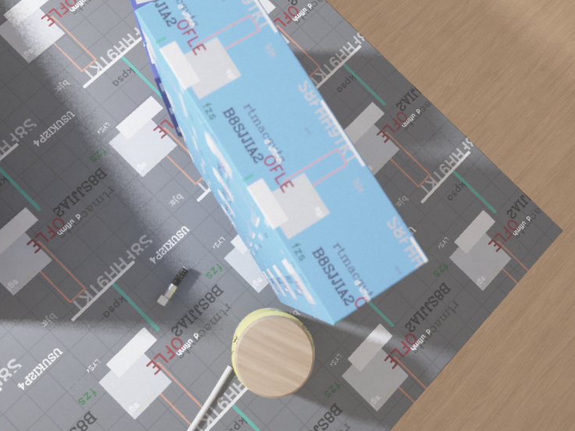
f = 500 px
Distance from camera: which is greater, the bolt located at (171, 289) or the box located at (275, 152)?
Options: the box | the bolt
the bolt
In this picture, how far from the camera is the jar located at (272, 353)?
Options: 94.5 cm | 43.5 cm
43.5 cm
Estimate the distance between the camera and the spot at (550, 323).
Options: 127.3 cm | 83.0 cm
127.3 cm
Which one is deeper in the image, the spot at (294, 377) or the spot at (531, 176)?
Options: the spot at (294, 377) | the spot at (531, 176)
the spot at (531, 176)
Camera distance of the spot at (346, 229)?
Options: 66.5 cm | 14.5 cm | 24.1 cm | 40.0 cm
24.1 cm
Of the spot at (329, 174) and the spot at (242, 318), which one is farther from the camera?
Options: the spot at (329, 174) | the spot at (242, 318)
the spot at (242, 318)
